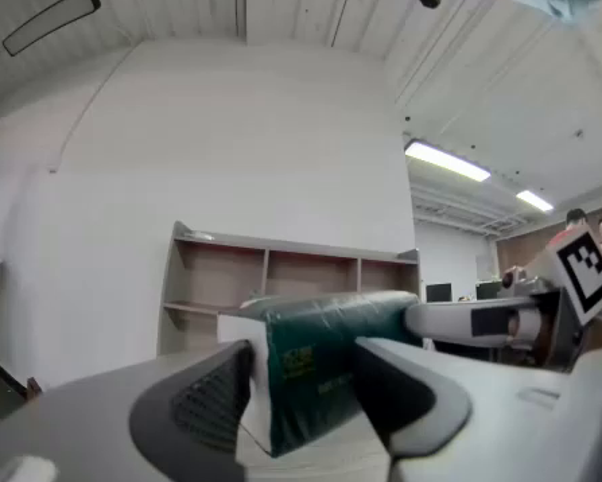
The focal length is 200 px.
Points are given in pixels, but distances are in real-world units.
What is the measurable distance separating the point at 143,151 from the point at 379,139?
1.210m

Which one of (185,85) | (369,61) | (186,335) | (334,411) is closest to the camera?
(334,411)

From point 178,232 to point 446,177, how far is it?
3.509 m

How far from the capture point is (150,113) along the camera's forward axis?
0.844 metres

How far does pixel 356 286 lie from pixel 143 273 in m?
0.792

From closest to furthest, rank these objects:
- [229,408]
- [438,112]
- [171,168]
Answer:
[229,408]
[171,168]
[438,112]

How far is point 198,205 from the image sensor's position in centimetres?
76.4

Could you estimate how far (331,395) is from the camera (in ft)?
0.334

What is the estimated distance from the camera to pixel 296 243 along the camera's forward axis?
2.501 ft

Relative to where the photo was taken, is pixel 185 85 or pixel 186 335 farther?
pixel 185 85

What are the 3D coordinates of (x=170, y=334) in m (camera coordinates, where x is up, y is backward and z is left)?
(-0.308, -0.566, 0.430)

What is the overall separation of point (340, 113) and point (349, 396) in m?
1.230

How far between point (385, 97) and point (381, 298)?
4.940ft

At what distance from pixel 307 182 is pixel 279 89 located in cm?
64.3

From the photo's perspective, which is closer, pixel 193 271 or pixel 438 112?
pixel 193 271

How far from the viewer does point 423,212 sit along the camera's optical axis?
3551 millimetres

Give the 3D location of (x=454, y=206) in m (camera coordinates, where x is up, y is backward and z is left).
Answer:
(0.630, -3.149, -2.776)

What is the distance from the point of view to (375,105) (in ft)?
3.577

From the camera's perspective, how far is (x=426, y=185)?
116.93 inches

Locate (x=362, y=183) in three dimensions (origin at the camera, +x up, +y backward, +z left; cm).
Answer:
(26.9, -91.1, -28.9)

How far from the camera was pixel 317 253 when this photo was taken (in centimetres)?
64.3

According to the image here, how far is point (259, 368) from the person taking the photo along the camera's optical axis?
97mm

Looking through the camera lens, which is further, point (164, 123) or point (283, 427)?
point (164, 123)
